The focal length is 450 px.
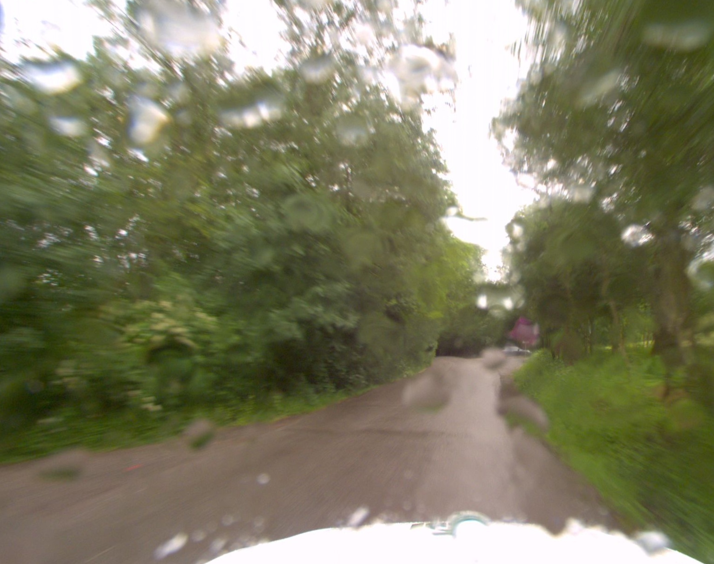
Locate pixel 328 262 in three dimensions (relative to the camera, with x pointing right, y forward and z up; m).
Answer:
(-0.69, 13.55, 0.50)

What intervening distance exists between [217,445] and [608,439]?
7.32 m

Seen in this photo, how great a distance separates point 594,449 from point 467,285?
30.1 m

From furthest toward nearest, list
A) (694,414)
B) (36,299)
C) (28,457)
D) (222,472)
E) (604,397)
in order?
(36,299)
(28,457)
(604,397)
(222,472)
(694,414)

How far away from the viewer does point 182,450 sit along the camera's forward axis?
914 cm

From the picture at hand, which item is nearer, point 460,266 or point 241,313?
point 241,313

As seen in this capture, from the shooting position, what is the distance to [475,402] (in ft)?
44.4

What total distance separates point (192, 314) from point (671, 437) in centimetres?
1025

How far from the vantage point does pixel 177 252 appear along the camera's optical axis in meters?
14.5

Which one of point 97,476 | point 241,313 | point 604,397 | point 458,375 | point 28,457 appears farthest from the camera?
point 458,375

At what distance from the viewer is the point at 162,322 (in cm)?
1102

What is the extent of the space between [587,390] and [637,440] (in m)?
4.17

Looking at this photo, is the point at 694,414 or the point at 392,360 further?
the point at 392,360

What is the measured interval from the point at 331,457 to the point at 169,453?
3.71 metres

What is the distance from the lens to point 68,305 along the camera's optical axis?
11.1 meters

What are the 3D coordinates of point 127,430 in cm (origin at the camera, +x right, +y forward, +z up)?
(-486, 1055, -324)

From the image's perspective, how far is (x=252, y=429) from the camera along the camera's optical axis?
1088 centimetres

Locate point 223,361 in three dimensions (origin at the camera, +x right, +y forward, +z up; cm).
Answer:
(-305, 1134, -192)

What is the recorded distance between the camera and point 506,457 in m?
6.21

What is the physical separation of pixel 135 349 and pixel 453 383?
13.6 meters

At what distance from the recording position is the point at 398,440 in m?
8.09

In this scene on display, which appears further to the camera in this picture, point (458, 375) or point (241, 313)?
point (458, 375)

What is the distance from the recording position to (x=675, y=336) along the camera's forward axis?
14.1 m
